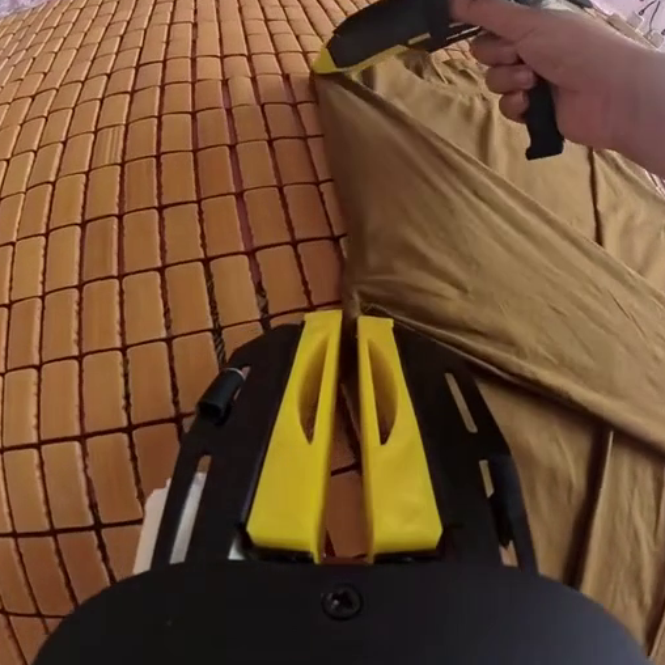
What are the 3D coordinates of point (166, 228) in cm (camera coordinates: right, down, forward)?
(-10.1, -6.1, 20.6)

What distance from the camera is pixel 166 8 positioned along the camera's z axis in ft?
0.969

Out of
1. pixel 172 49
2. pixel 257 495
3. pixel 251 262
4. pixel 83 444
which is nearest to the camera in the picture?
pixel 257 495

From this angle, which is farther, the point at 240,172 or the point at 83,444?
the point at 240,172

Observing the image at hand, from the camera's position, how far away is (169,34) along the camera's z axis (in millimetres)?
277

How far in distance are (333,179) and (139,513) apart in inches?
8.95

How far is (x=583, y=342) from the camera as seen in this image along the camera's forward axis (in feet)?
0.700

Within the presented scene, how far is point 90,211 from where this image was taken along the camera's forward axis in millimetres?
201

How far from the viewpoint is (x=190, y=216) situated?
0.691 ft

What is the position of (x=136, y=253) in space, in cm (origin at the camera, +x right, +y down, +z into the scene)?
(-11.6, -4.5, 19.8)

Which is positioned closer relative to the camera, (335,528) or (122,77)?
(335,528)

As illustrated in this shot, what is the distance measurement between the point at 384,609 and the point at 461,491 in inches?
1.17

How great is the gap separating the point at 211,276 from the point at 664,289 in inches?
15.58

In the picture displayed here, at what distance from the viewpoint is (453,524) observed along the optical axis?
0.205 feet

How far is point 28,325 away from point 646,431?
40.7 cm

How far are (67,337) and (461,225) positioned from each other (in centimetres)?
25.3

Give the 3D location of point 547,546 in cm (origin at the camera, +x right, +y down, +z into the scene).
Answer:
(11.9, 12.3, 16.7)

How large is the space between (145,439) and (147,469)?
0.048 ft

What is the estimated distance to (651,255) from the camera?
0.934 ft

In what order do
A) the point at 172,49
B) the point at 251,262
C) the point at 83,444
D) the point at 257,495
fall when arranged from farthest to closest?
the point at 172,49, the point at 251,262, the point at 83,444, the point at 257,495

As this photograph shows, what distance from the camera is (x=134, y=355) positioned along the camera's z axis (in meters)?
0.178

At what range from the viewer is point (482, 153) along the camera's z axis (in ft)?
0.906

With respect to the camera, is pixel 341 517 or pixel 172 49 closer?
pixel 341 517
